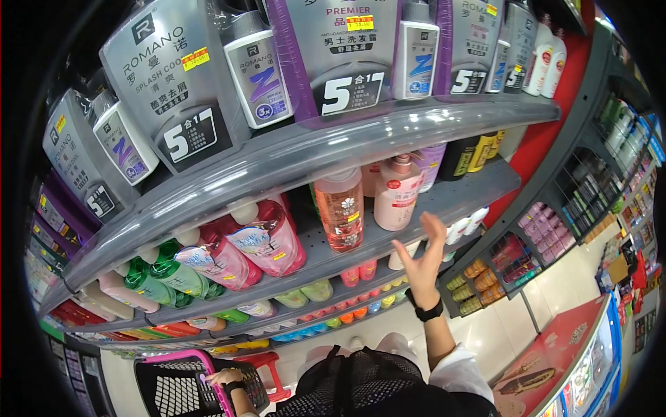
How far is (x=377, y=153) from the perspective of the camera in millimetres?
205

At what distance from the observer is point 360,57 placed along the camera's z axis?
0.433 feet

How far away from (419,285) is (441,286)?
1133 mm

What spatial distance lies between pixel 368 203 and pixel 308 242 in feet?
0.513

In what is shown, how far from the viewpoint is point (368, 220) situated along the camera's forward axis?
45.7cm

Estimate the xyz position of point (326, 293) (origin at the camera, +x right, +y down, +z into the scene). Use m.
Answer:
(-0.065, 0.246, 0.644)

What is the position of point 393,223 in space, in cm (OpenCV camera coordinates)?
(9.2, 1.6, 41.2)

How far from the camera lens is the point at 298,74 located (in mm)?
135

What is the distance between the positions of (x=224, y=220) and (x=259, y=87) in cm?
21.9

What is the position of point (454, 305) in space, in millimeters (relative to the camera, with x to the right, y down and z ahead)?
(739, 611, 1228)

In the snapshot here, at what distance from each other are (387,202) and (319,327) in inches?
37.32

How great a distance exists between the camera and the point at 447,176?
491 mm

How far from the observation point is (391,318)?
1.167 meters

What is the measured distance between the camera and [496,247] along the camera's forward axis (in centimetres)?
73.3

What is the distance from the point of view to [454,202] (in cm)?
48.6

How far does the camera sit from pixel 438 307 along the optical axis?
13.78 inches

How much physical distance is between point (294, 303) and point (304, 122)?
1.927 ft

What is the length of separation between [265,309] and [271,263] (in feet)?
1.165
